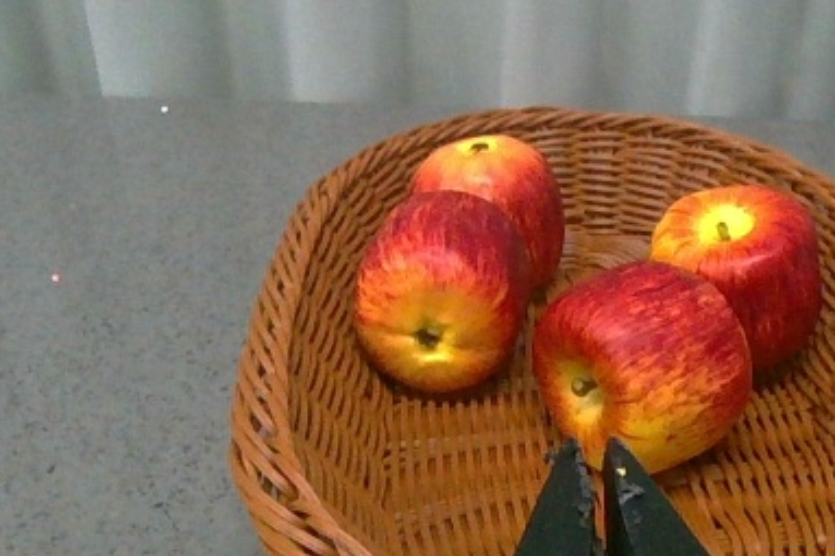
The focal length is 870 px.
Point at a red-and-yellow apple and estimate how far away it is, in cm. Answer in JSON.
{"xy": [500, 168], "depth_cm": 35.9}
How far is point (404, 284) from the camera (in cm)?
30.1
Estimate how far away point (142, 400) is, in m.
0.343
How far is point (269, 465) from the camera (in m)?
0.219
